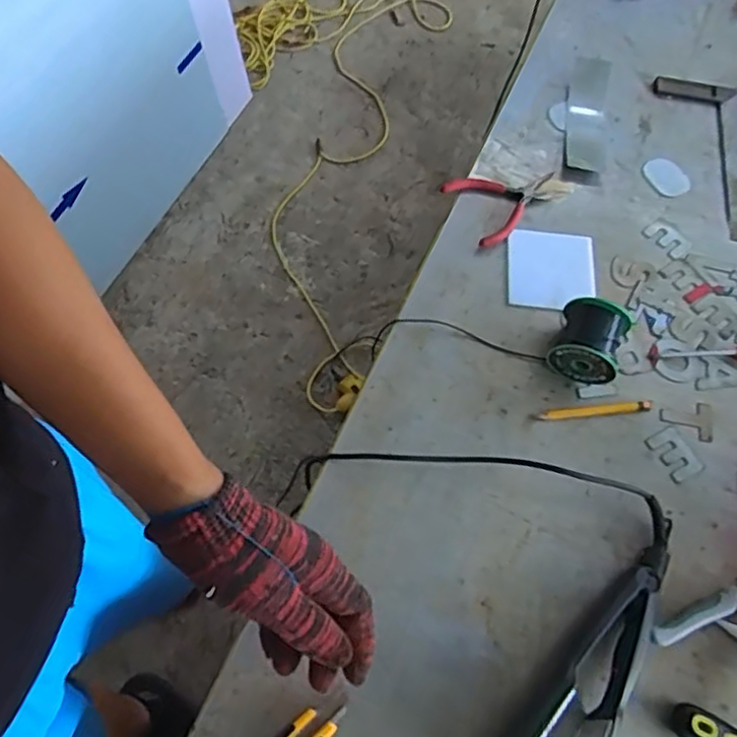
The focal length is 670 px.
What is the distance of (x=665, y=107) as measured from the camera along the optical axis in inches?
37.76

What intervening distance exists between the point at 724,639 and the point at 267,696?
43.2cm

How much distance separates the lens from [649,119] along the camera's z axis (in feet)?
3.088

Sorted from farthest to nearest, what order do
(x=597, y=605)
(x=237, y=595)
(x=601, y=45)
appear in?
(x=601, y=45) > (x=597, y=605) > (x=237, y=595)

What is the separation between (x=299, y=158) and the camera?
1.786 meters

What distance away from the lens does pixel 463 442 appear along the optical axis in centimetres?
70.9

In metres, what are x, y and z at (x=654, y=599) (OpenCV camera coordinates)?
(0.264, 0.214, 0.651)

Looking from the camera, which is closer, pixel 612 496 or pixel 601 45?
pixel 612 496

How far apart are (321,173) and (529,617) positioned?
1385mm

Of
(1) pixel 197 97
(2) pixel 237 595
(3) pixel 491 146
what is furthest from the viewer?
(1) pixel 197 97

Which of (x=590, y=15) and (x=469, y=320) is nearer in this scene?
(x=469, y=320)

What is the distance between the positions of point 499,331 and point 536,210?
18.5 centimetres

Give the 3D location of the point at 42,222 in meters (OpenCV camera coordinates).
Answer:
(-0.188, -0.084, 0.367)

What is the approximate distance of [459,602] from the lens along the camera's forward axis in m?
0.653

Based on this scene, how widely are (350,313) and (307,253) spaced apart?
0.674 ft

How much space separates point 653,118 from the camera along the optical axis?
0.944 metres

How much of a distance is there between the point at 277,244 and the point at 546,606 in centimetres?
120.7

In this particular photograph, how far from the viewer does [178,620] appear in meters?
1.309

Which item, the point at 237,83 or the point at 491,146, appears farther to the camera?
the point at 237,83

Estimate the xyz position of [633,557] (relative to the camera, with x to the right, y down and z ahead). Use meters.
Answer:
(0.258, 0.185, 0.684)

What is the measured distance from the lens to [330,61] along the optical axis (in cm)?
191.8

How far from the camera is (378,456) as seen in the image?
0.685m

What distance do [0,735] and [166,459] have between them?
0.263m
